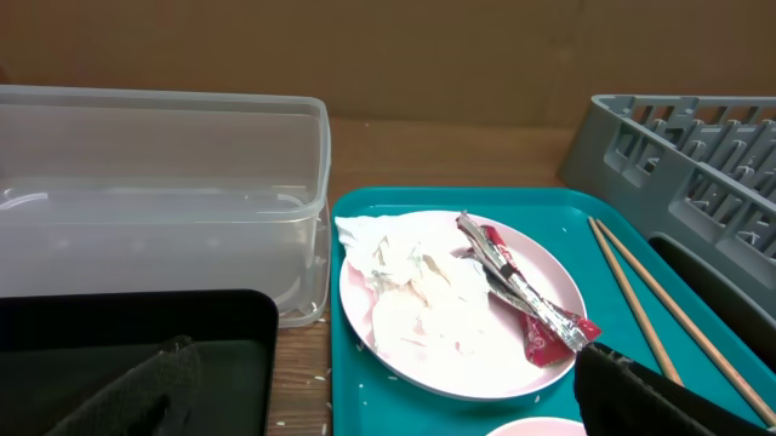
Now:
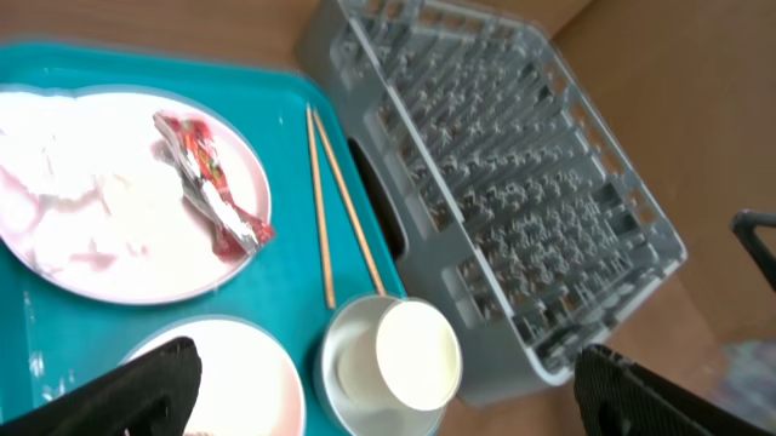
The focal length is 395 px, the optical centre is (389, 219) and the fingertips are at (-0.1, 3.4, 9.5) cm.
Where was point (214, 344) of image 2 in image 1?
out of view
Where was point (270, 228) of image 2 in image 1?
[593, 324]
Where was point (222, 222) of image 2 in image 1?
[537, 313]
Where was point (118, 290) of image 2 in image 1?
[440, 381]
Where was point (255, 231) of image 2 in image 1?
[578, 325]
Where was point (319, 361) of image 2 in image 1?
out of view
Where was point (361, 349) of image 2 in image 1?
out of view
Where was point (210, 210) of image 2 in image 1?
[521, 300]
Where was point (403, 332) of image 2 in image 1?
out of view
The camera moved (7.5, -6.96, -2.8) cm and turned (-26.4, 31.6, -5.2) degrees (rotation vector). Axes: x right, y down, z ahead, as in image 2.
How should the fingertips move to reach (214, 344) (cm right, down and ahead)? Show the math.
In image 1: out of view, so can't triangulate
Depth ≈ 27.1 cm
Right of the camera ≈ -12.1 cm
Down from the camera ≈ 8.7 cm
Offset = (right, down, depth) - fingertips = (-12.1, 8.7, 27.1) - (-0.1, 3.4, 9.5) = (-12.0, 5.3, 17.6) cm
Between the fingers? no
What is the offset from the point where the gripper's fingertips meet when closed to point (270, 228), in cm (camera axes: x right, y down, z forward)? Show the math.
In image 1: (593, 324)
Lens distortion: small
Corrected for the turn = (593, 324) rotated by (26.4, -31.6, 5.2) degrees = (354, 139)
Disparity in y = 139 - 228 = -89 px
Pixels from centre = 139 - 219 = -80 px
Depth = (focal length * move down - pixels from centre * move ahead) / disparity = (395 * (-6.96) - (-80) * (-2.8)) / (-89) = (-2749.2 - 224) / (-89) = -2973.2 / (-89) = 33.4 cm
Right of the camera = (x - centre x) * depth / focal length = (270 - 389) * 33.4 / 395 = -10.1 cm
Down from the camera = (y - centre y) * depth / focal length = (228 - 219) * 33.4 / 395 = 0.8 cm
Offset = (right, down, depth) - fingertips = (-10.1, 0.8, 33.4) - (-0.1, 3.4, 9.5) = (-10.0, -2.6, 23.9) cm
Between the fingers? no
